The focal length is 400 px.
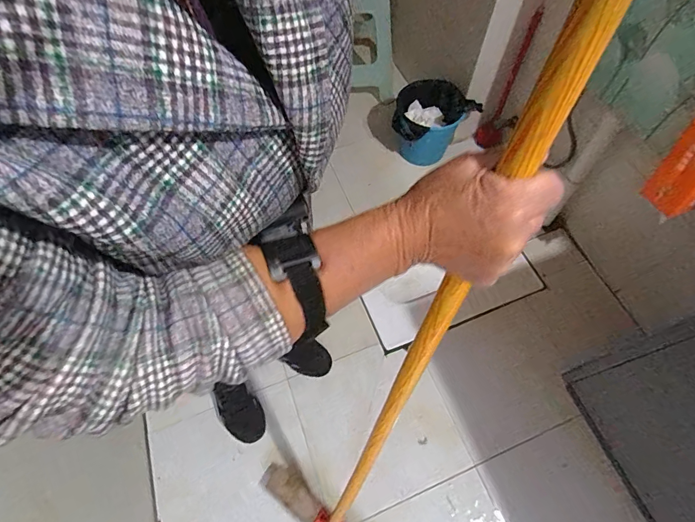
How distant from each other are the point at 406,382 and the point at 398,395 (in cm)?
3.0

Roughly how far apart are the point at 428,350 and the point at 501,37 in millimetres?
1415

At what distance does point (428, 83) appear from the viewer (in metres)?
1.671

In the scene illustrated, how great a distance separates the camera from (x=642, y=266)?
51.99 inches

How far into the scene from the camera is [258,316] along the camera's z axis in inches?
10.04

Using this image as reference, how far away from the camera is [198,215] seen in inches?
7.72

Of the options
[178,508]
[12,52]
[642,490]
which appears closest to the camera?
[12,52]

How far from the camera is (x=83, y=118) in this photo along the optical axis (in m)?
0.138

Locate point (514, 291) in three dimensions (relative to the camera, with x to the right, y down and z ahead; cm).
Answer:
(66.7, 11.9, 158.6)

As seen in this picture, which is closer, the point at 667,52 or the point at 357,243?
the point at 357,243

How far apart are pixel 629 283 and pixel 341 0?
1552 millimetres

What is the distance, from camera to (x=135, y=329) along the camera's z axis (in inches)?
8.74

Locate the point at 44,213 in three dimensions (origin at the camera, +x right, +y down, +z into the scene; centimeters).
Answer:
(-10.5, -1.7, 13.7)

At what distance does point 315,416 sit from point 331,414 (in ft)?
0.156

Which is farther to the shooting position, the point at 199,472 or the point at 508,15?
the point at 508,15

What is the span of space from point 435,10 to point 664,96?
2.753 ft

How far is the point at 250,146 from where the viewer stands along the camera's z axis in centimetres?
21.6

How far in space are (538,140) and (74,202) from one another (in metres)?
0.255

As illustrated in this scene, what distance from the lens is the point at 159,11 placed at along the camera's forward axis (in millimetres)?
144

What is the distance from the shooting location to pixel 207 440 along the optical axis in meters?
1.107

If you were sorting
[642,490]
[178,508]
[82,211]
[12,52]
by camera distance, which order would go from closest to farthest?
[12,52] → [82,211] → [642,490] → [178,508]

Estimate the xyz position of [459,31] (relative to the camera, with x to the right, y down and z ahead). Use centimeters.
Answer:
(42.6, -87.0, 146.1)

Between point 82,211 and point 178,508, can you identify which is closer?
point 82,211
